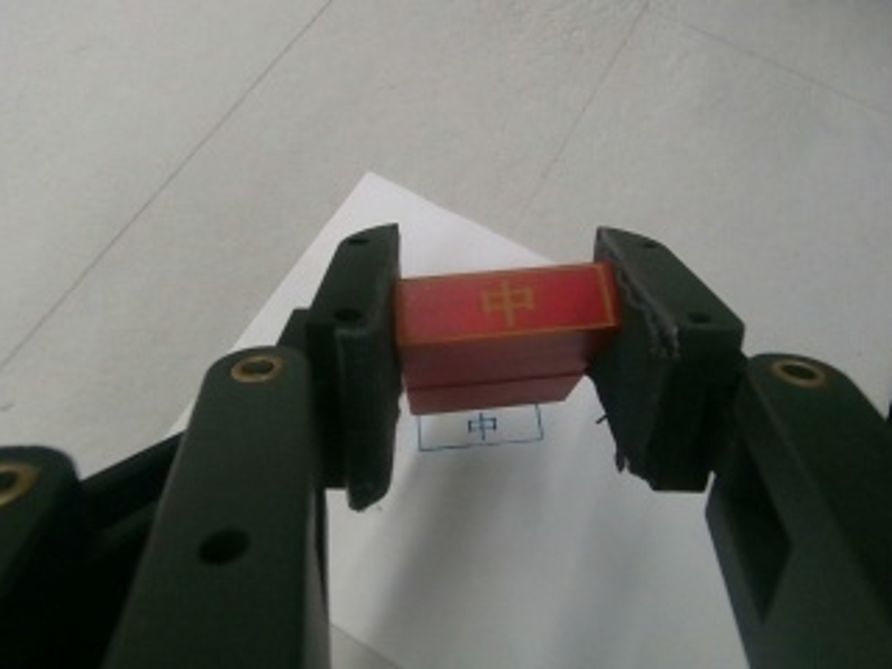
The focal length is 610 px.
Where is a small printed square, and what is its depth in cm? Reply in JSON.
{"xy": [480, 425], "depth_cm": 14.6}
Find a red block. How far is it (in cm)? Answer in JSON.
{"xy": [505, 333], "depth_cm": 9.6}
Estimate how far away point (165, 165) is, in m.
0.171
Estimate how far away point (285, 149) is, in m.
0.175
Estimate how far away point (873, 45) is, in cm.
20.6
